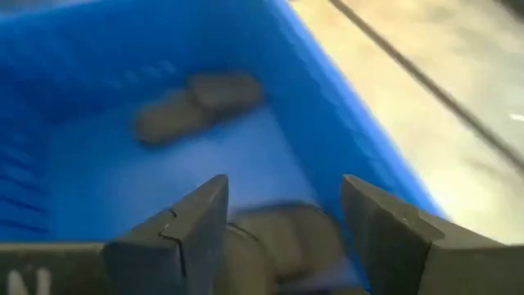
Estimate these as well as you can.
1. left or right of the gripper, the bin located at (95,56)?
Should be left.
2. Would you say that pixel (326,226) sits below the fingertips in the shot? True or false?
True.
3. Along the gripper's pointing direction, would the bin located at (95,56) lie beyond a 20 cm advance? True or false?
true
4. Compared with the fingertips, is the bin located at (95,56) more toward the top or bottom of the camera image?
The bin located at (95,56) is closer to the top edge than the fingertips.
